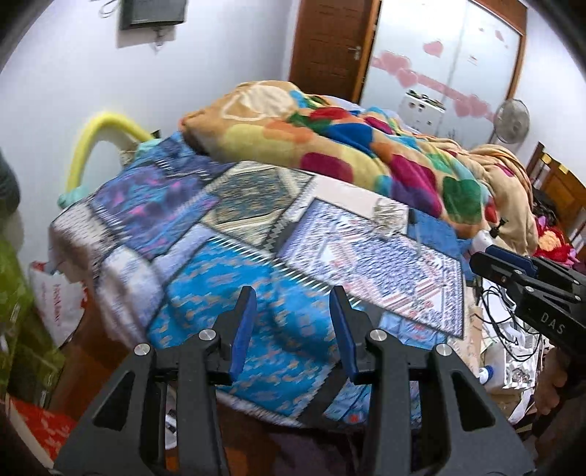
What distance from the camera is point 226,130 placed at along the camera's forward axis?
56.5 centimetres

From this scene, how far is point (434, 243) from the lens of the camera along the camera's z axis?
38.8 centimetres

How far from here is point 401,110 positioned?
145.4 cm

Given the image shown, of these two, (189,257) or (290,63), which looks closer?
(189,257)

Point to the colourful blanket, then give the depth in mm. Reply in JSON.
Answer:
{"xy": [348, 147], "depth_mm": 541}

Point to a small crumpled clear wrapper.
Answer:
[390, 216]

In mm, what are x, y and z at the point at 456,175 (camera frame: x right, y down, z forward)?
(463, -174, 500)

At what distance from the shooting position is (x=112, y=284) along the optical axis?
24.7cm

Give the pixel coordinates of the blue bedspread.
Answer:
[260, 323]

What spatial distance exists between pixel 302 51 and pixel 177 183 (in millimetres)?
2722

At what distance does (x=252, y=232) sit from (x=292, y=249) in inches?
2.81

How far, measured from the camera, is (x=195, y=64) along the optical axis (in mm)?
1071

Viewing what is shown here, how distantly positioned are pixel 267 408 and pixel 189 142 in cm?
72.1

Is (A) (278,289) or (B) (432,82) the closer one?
(A) (278,289)

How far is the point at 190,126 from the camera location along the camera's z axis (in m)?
0.595

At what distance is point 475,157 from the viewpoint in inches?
24.65

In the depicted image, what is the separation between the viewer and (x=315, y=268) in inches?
12.60

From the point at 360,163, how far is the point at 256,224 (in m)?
0.321

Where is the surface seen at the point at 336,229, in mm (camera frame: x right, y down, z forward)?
(73, -12, 381)

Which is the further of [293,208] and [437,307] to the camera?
[293,208]
